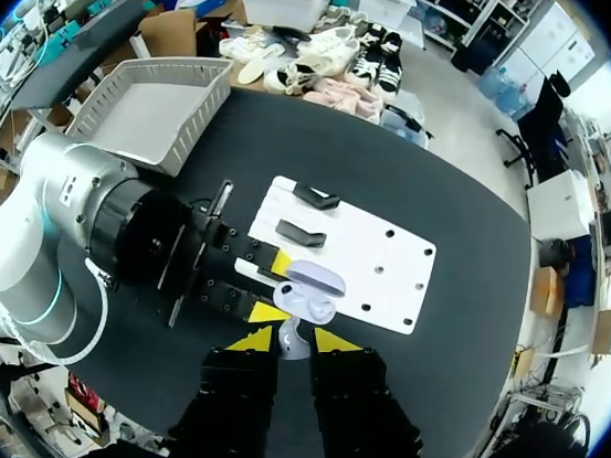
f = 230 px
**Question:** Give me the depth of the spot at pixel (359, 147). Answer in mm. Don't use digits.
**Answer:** three hundred ninety-nine millimetres

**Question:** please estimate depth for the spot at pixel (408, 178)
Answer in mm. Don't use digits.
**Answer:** three hundred ninety-six millimetres

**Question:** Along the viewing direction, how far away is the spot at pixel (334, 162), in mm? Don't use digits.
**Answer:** three hundred eighty-five millimetres

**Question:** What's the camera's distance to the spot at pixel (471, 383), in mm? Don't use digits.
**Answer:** three hundred twenty millimetres

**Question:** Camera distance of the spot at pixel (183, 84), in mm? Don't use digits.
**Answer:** three hundred ninety-eight millimetres

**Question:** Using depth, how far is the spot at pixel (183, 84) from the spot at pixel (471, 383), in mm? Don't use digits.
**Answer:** nine hundred ten millimetres

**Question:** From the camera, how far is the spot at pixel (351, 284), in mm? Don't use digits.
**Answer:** three hundred thirty-two millimetres

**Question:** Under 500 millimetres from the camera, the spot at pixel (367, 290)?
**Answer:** yes

